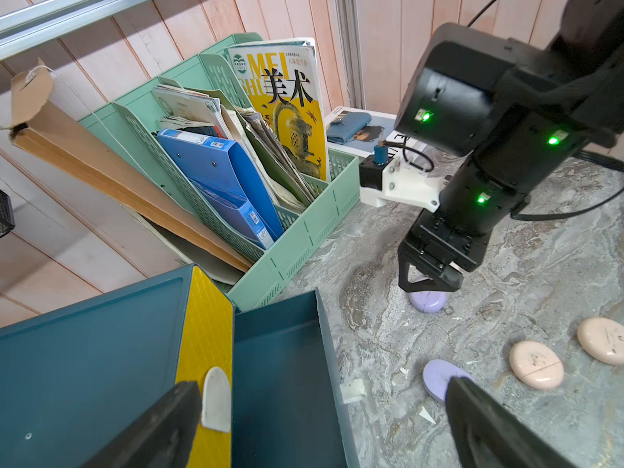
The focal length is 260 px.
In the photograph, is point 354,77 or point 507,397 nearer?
point 507,397

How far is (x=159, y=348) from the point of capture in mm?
176

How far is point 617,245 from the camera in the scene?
35.0cm

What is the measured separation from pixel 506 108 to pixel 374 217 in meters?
0.34

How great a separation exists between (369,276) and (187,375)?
30.3 cm

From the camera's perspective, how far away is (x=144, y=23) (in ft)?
1.36

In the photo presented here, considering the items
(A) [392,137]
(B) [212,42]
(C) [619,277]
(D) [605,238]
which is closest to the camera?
(C) [619,277]

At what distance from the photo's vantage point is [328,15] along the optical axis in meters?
0.64

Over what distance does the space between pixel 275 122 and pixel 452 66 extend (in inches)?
16.15

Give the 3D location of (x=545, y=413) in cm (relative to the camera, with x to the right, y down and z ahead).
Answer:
(25.0, 18.0, 26.6)

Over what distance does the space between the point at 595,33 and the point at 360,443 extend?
374 millimetres

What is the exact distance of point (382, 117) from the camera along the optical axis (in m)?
0.63

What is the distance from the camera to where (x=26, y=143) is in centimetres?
19.2

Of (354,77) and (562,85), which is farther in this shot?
(354,77)

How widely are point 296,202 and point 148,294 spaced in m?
0.33

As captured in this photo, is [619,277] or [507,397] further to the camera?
[619,277]

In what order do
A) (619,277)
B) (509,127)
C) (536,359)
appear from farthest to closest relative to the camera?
(619,277)
(536,359)
(509,127)

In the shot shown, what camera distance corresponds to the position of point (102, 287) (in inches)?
19.22

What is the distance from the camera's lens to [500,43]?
15.2 centimetres

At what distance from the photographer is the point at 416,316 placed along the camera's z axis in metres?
0.36

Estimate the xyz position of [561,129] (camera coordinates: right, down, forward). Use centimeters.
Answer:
(15.2, -6.0, 15.4)

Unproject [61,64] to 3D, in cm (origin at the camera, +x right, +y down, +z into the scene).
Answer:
(-33.5, -21.4, 37.1)

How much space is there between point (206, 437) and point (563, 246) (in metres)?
0.49
